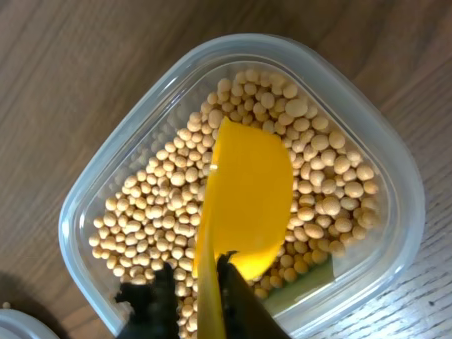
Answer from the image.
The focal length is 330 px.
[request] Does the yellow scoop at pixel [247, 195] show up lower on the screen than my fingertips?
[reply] No.
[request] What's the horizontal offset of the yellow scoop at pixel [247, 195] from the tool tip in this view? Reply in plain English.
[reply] To line the gripper up with the yellow scoop at pixel [247, 195], it needs to move 23 millimetres right.
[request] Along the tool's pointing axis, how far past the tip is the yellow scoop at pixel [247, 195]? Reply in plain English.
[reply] Along where the gripper points, the separation between its tips and the yellow scoop at pixel [247, 195] is 36 millimetres.
